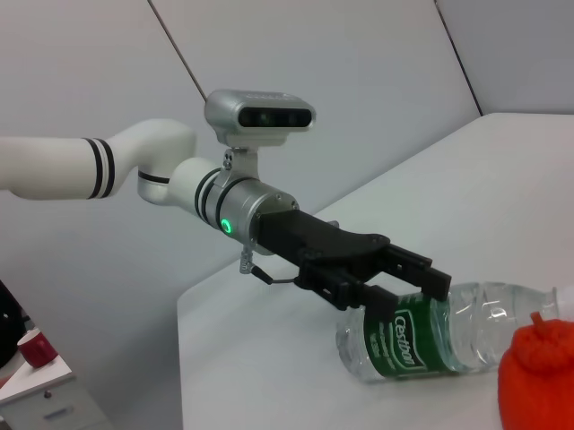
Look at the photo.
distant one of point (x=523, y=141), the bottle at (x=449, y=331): point (x=523, y=141)
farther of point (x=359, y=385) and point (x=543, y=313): point (x=359, y=385)
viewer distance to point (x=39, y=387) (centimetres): 146.4
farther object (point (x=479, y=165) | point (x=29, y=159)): point (x=479, y=165)
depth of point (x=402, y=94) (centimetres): 90.7
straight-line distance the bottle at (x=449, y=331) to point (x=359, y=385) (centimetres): 10.7
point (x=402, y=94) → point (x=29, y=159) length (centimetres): 62.0
